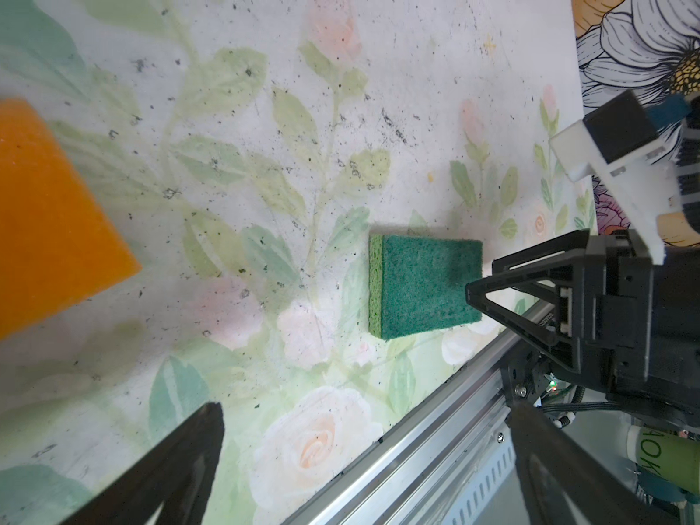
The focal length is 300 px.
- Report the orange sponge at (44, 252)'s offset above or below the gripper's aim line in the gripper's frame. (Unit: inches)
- 1.5 inches up.
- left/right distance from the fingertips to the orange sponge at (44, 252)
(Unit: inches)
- 4.7 inches left.
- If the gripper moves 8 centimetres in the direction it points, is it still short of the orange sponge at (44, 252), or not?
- No.
